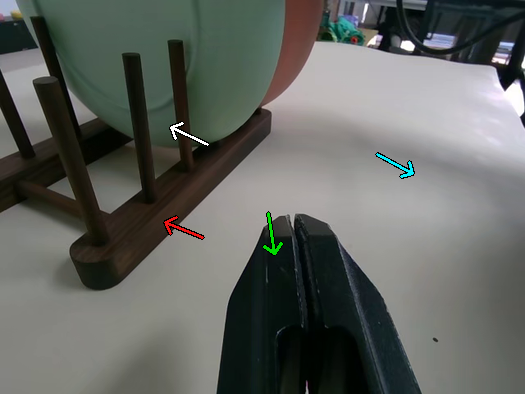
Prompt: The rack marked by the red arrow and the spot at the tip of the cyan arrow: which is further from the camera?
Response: the spot at the tip of the cyan arrow

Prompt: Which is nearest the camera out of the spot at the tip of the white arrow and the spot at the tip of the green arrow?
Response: the spot at the tip of the green arrow

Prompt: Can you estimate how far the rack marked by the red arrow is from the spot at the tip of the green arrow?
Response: 12.7 centimeters

